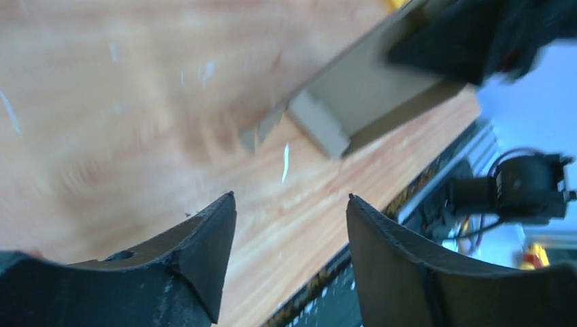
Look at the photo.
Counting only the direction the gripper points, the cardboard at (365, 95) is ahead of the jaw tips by 145 mm.
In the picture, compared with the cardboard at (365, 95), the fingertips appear lower.
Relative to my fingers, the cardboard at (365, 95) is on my right.
